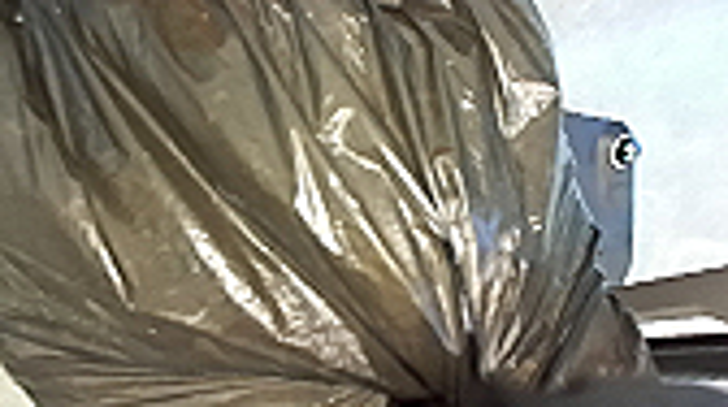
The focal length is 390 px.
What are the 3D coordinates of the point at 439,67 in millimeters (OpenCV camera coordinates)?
(26, -47, 135)

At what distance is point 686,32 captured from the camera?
112.9cm

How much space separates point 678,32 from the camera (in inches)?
43.85

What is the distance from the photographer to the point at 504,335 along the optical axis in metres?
0.13

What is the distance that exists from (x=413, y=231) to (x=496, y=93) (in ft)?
0.19

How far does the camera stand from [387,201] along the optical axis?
0.418ft

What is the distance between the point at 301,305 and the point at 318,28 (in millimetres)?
94

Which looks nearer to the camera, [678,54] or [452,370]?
[452,370]

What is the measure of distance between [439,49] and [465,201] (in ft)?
0.18

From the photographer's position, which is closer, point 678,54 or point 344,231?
point 344,231

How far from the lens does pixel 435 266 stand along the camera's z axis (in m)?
0.12

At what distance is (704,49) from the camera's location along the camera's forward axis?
1.18 metres

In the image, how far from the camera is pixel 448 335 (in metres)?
0.13

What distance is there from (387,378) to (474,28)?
12.5 cm

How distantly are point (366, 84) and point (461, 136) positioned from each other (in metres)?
0.04

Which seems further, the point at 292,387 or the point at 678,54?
the point at 678,54

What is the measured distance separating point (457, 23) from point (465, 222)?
72 millimetres

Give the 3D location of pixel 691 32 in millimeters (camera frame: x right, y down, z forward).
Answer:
(946, -496, 1136)

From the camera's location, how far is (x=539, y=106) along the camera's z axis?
0.464 feet

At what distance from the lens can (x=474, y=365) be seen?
0.13m

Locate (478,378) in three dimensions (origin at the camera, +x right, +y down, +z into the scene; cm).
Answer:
(3.7, 5.7, 12.7)
